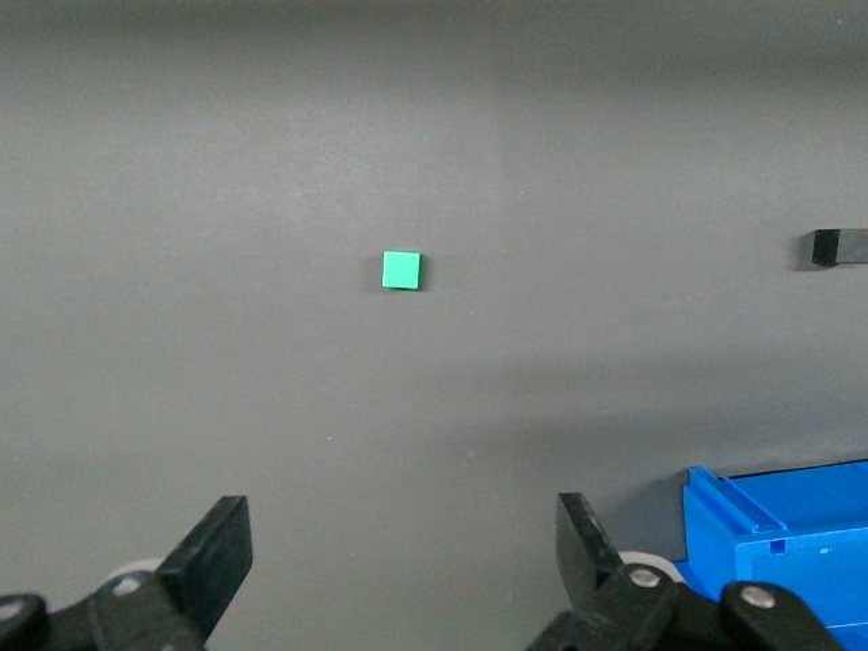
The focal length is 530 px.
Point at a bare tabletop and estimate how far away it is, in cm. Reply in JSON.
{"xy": [204, 204], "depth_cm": 54.8}
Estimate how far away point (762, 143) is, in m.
0.53
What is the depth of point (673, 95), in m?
0.52
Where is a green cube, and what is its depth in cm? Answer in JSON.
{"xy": [402, 271], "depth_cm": 52.9}
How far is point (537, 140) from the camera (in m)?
0.53
